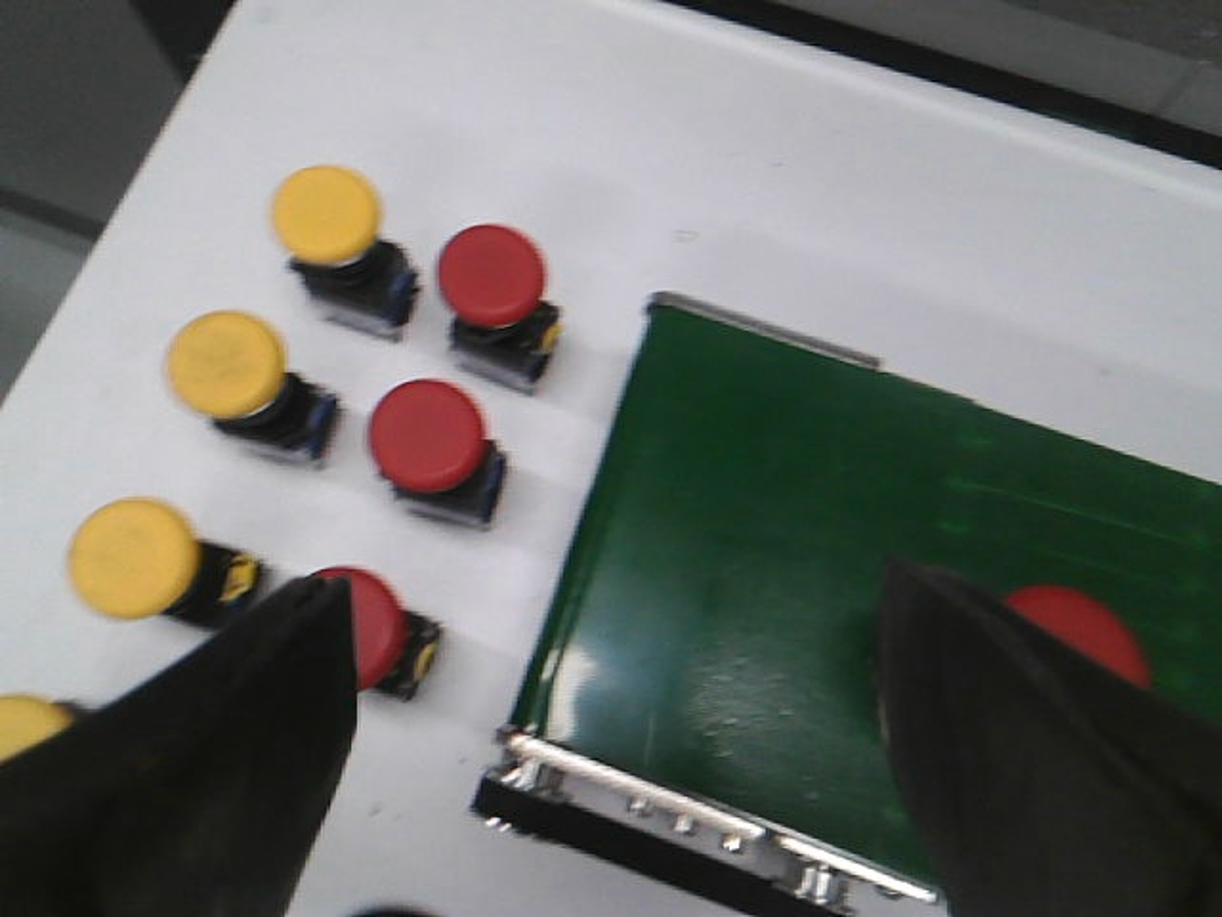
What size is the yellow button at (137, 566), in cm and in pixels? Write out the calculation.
Physical size ≈ 3.7 cm
Edge pixels: (107, 505), (160, 611)
Apparent size = sqrt((160 - 107)^2 + (611 - 505)^2) = 119 px
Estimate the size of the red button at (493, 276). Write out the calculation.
Physical size ≈ 3.6 cm
Edge pixels: (438, 276), (545, 276)
Apparent size = 545 - 438 = 107 px
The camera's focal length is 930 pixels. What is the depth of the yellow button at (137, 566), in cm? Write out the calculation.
Depth = focal length * physical size / apparent size = 930 * 3.7 / 119 = 28.9 cm
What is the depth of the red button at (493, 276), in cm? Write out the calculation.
Depth = focal length * physical size / apparent size = 930 * 3.6 / 107 = 31.3 cm
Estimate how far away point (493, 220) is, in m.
0.407
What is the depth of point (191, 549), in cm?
28.8
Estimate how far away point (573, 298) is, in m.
0.396
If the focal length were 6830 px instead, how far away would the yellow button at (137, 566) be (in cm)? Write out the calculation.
Depth = focal length * physical size / apparent size = 6830 * 3.7 / 119 = 212.4 cm
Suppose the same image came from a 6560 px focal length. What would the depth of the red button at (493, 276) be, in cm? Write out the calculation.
Depth = focal length * physical size / apparent size = 6560 * 3.6 / 107 = 220.7 cm
